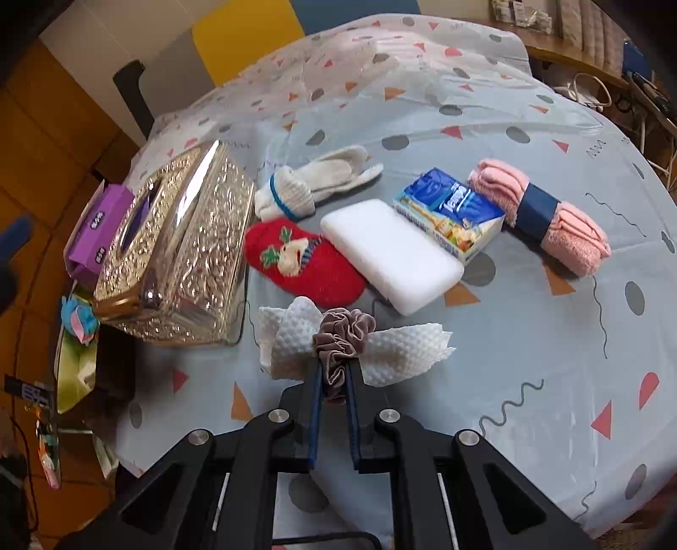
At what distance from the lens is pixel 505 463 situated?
49 millimetres

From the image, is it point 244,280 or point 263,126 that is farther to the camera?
point 263,126

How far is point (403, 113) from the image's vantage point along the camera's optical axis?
26.0 centimetres

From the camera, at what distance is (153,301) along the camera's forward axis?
0.433 feet

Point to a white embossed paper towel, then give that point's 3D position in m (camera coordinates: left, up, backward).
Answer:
(394, 349), at (-0.031, -0.027, -0.125)

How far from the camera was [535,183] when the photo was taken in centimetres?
17.4

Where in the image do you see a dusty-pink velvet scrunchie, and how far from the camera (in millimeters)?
(342, 341), 120 millimeters

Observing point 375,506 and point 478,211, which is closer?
point 375,506

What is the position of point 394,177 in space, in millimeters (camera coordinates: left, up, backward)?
(-60, 114, -228)

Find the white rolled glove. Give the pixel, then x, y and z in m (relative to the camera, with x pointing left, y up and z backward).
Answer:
(313, 182), at (0.017, 0.100, -0.215)

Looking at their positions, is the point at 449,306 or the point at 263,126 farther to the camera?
the point at 263,126

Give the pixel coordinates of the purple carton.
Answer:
[100, 231]

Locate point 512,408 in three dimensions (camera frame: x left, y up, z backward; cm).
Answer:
(-11.3, -7.1, -12.3)

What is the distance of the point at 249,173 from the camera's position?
309mm

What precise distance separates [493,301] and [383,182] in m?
0.148

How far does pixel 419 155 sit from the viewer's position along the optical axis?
0.753 ft

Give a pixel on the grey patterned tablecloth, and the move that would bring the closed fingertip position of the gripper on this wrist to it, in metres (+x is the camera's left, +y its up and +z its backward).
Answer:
(529, 339), offset (-0.131, 0.008, -0.007)

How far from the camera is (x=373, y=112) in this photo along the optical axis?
0.269 m

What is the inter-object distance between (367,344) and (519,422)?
0.116 m

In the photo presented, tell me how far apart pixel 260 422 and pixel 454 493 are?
6.3 cm

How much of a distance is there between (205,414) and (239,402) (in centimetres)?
4.1

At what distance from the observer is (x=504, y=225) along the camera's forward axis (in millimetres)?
172

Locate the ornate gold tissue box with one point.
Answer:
[178, 250]
